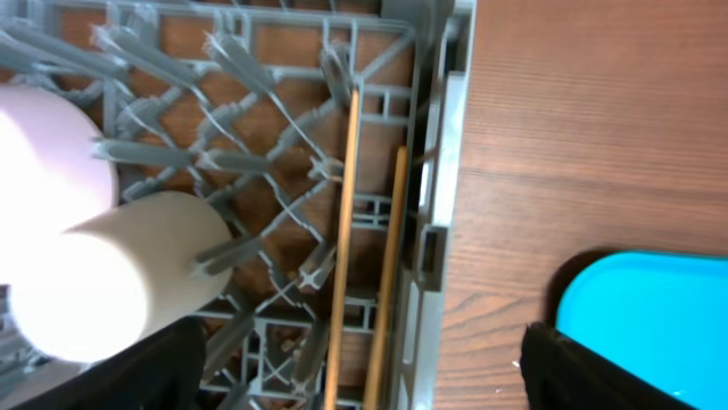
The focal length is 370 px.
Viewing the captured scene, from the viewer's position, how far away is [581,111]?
260 millimetres

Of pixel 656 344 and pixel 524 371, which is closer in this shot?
pixel 524 371

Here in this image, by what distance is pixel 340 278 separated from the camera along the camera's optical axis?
9.31 inches

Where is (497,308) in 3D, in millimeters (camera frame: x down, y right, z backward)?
(74, 97, -268)

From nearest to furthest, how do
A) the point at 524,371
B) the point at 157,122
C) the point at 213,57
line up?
the point at 524,371, the point at 213,57, the point at 157,122

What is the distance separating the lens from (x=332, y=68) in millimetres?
203

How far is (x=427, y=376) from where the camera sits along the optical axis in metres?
0.167

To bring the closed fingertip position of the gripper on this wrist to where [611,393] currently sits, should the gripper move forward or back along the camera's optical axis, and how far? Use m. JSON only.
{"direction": "back", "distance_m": 0.033}

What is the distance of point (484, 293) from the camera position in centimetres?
26.8

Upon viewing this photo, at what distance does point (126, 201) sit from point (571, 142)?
301 millimetres

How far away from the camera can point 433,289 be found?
6.57 inches

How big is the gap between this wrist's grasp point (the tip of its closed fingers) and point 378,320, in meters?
0.154

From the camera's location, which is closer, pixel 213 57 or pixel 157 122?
pixel 213 57

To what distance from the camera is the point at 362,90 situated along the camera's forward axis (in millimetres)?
239

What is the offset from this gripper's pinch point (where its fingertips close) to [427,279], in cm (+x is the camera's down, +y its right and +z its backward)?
(0.1, 3.0, -8.1)

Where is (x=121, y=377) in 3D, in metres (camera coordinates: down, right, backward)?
(0.030, -0.042, -0.063)

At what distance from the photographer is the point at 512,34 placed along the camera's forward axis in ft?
0.848

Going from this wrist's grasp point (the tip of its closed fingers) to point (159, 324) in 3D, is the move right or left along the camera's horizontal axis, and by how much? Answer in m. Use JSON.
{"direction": "left", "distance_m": 0.092}

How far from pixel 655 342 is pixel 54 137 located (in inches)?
15.85

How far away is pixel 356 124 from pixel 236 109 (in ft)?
0.270

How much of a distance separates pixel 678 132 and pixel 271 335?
1.051ft

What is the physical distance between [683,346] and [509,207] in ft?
0.530

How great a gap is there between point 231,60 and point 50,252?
0.113 meters

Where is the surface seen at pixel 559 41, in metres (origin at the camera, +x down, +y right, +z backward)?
(-0.115, 0.136, -0.258)

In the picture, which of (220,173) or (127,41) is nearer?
(127,41)

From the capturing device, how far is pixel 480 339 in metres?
0.270

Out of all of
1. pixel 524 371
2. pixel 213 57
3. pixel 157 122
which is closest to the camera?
pixel 524 371
